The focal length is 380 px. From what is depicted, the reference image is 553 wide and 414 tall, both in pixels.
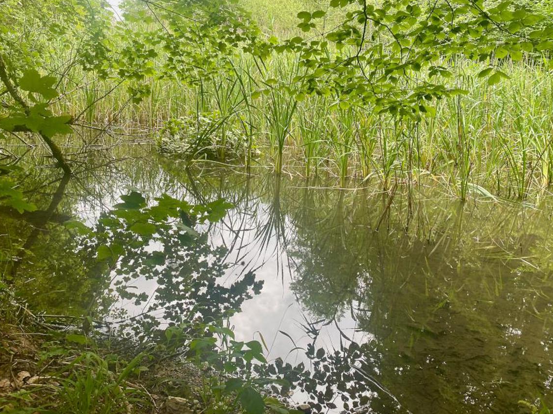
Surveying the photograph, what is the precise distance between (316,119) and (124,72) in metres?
1.85

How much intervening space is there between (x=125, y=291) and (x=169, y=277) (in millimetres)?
206

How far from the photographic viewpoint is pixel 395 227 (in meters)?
2.60

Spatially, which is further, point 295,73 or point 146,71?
point 295,73

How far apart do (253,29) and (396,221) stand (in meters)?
1.62

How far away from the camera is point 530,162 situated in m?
3.43

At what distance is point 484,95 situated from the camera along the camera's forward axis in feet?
12.5

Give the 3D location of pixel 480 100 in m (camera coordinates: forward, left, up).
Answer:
(3.48, -1.83, 0.96)

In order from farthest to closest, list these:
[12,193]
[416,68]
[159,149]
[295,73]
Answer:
1. [159,149]
2. [295,73]
3. [416,68]
4. [12,193]

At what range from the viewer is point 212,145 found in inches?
182

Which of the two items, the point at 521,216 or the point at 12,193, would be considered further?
the point at 521,216

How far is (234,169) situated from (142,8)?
6.38 feet

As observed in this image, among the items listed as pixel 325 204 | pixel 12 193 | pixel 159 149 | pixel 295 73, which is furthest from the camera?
pixel 159 149

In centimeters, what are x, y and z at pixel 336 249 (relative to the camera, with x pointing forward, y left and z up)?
(221, -34, -25)

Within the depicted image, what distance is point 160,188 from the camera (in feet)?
10.6

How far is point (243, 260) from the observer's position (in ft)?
6.65

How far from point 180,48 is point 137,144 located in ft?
8.68

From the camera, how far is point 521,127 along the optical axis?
130 inches

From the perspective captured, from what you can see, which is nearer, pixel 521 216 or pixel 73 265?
pixel 73 265

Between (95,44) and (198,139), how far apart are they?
1628 millimetres

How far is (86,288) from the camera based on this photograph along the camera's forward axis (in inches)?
59.5

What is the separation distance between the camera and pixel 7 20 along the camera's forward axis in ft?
11.6
